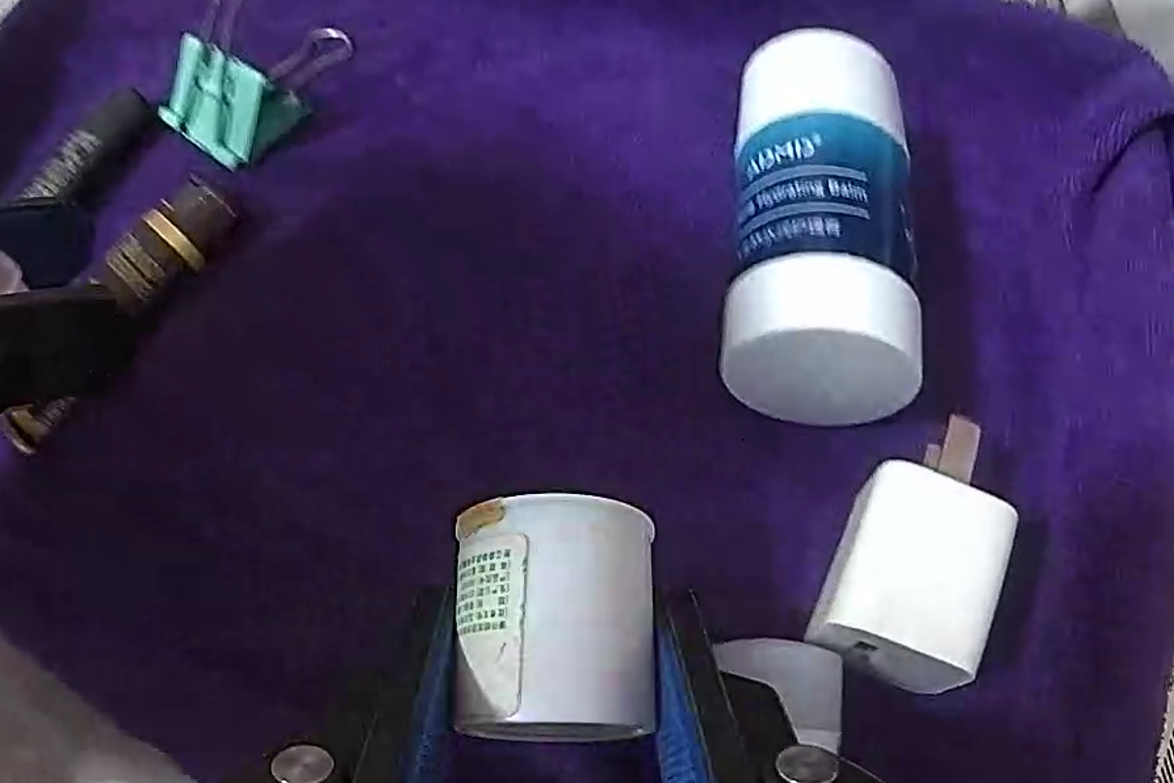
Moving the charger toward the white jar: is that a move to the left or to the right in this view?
left
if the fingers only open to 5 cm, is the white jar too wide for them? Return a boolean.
false
